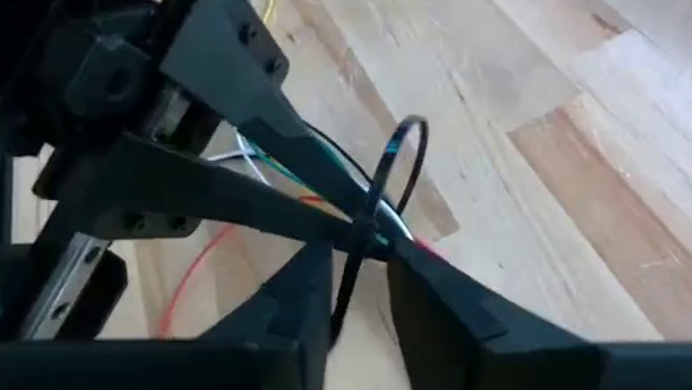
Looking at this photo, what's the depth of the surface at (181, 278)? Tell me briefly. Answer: Seen from the camera, the surface at (181, 278) lies at a depth of 9.5 inches.
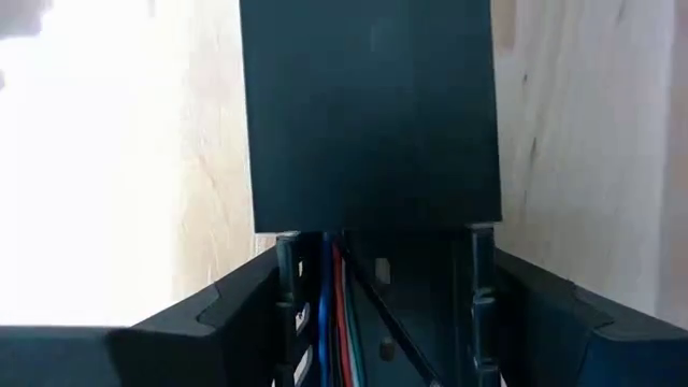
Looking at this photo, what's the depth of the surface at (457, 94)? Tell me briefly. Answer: Seen from the camera, the surface at (457, 94) lies at a depth of 2.8 inches.
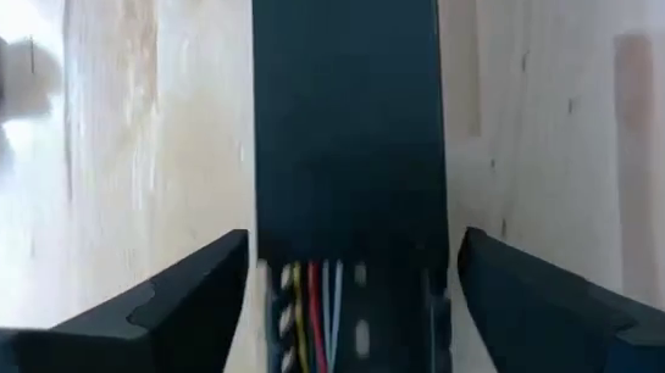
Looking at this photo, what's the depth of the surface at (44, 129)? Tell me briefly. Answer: Seen from the camera, the surface at (44, 129) lies at a depth of 7.1 inches.
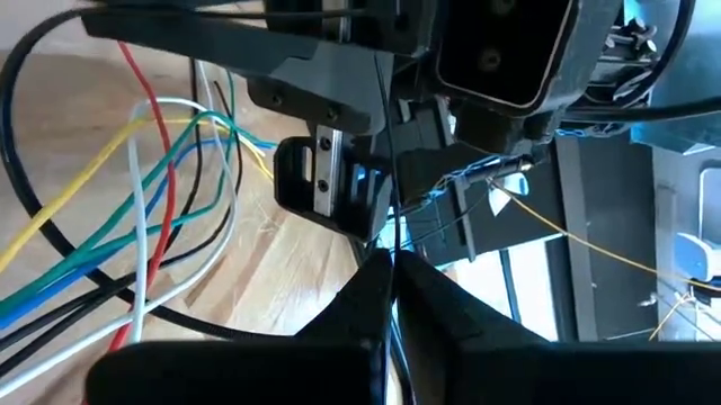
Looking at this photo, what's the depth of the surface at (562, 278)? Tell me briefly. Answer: Seen from the camera, the surface at (562, 278) lies at a depth of 133.3 inches.
